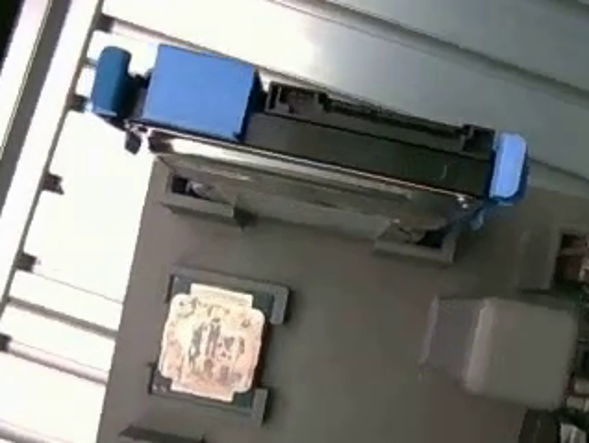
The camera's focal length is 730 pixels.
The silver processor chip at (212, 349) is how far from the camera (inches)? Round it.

Approximately 13 inches.

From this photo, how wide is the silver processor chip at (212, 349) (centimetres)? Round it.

Approximately 4 centimetres.

